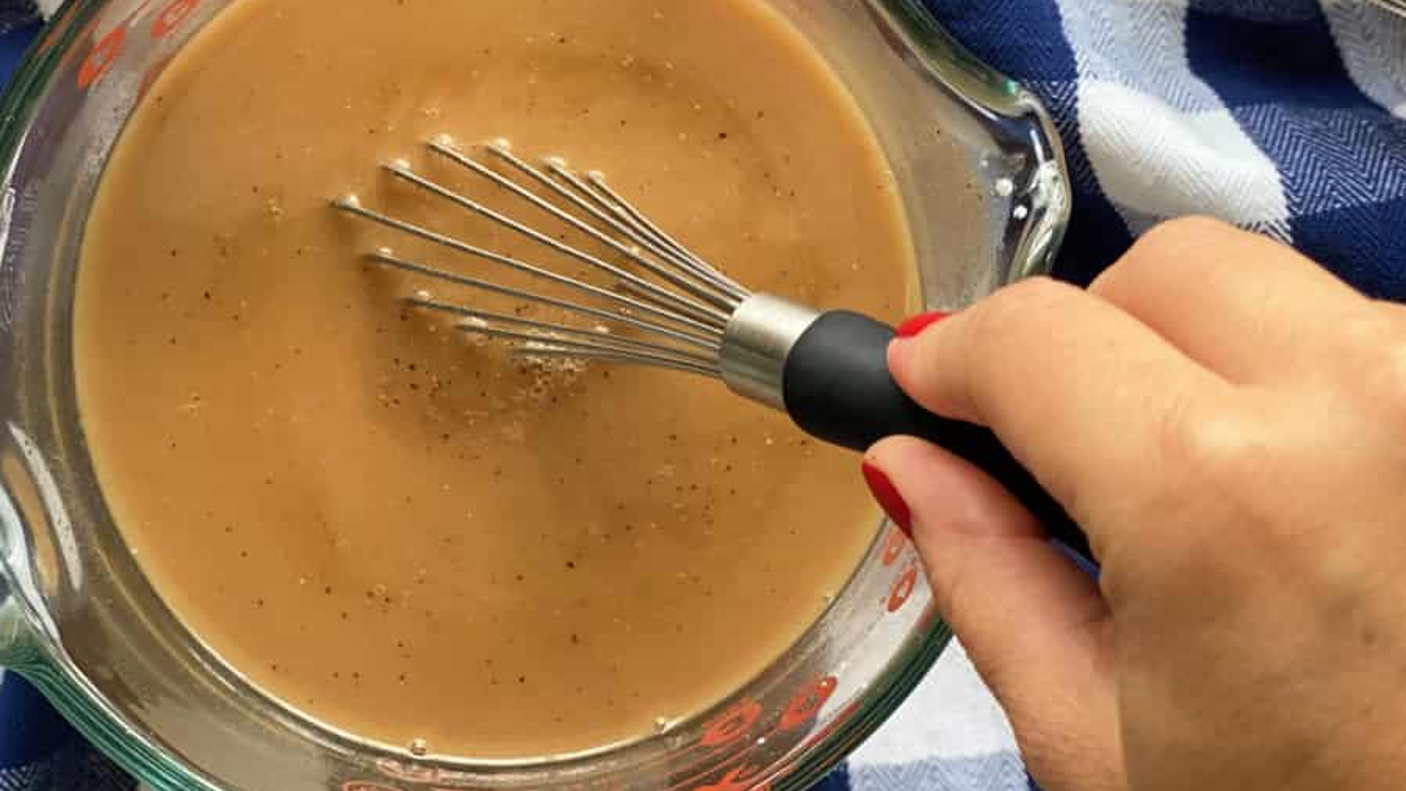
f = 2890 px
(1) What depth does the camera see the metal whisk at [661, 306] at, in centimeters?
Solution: 43.7 centimeters
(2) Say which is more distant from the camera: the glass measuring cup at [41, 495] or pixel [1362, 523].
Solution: The glass measuring cup at [41, 495]
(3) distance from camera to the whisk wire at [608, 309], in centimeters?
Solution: 44.5 centimeters
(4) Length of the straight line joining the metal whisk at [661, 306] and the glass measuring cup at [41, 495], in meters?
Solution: 0.104 meters
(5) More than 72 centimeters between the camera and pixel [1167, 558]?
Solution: No
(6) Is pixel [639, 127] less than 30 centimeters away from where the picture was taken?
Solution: No
